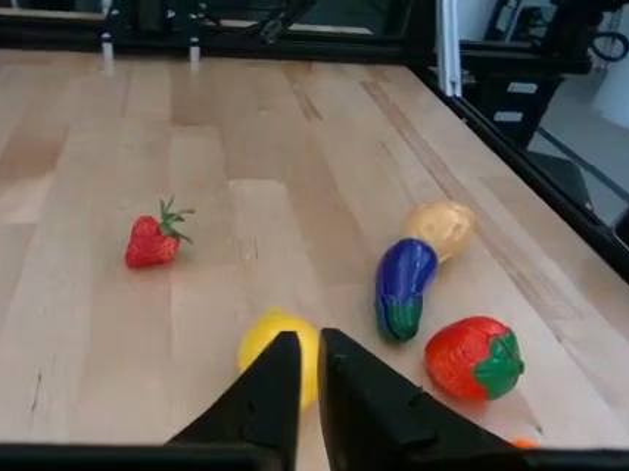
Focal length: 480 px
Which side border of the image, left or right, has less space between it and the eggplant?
right
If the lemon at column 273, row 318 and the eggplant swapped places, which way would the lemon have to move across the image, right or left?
right
